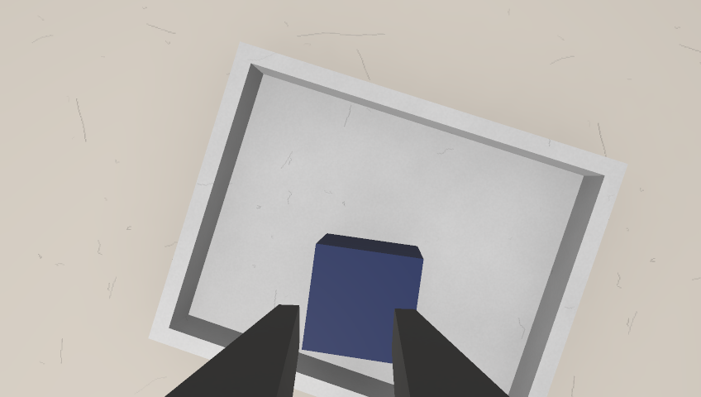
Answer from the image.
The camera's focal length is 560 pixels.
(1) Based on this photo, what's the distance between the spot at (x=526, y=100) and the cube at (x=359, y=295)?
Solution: 3.6 inches
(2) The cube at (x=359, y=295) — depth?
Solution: 6.5 inches
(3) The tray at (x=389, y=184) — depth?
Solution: 7.7 inches
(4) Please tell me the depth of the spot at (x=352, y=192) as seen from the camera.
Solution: 7.8 inches
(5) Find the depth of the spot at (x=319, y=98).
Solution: 7.8 inches
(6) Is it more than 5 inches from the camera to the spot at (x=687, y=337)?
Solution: Yes
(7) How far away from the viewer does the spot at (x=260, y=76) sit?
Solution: 7.7 inches
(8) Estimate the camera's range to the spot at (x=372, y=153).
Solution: 7.7 inches
